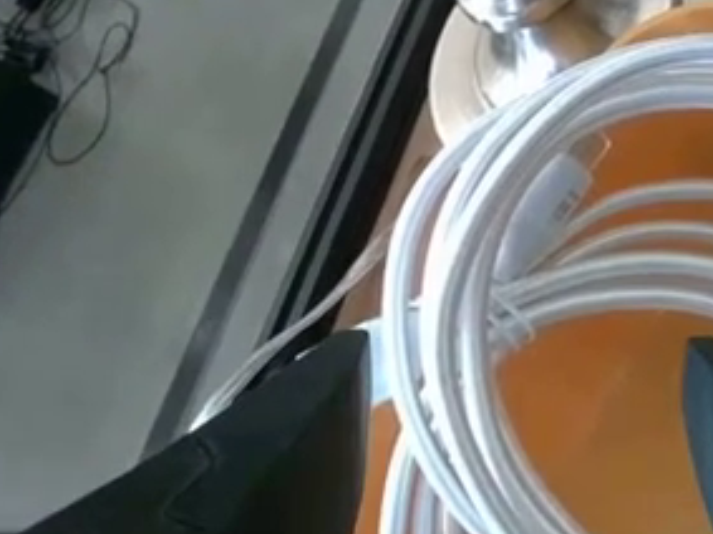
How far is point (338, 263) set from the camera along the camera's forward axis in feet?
1.14

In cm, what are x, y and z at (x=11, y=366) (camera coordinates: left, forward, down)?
(83.0, 210.5, 23.9)

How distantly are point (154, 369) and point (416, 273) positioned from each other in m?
1.66

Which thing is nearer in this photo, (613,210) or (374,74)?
(613,210)

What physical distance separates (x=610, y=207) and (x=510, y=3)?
8.2cm

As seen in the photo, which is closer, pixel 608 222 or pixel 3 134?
pixel 608 222

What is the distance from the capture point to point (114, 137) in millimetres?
2203

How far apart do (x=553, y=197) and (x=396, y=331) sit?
0.164ft

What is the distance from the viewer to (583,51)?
255 millimetres

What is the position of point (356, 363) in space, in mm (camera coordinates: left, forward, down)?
(0, 98, 11)

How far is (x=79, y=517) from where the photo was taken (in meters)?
0.07

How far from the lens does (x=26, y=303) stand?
216.9 centimetres

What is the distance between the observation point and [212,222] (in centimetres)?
184.1

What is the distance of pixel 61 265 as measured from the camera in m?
2.14

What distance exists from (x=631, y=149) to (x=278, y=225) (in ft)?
5.00

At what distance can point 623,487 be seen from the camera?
0.23 meters

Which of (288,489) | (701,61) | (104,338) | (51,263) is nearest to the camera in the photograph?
(288,489)

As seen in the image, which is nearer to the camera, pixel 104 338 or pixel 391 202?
pixel 391 202

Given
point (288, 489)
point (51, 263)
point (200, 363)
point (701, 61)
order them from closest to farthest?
point (288, 489) < point (701, 61) < point (200, 363) < point (51, 263)

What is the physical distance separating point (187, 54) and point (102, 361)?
809 mm

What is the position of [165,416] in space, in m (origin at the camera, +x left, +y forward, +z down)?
(0.377, 1.712, 0.299)

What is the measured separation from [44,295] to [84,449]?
19.10 inches

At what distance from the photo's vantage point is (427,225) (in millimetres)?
197
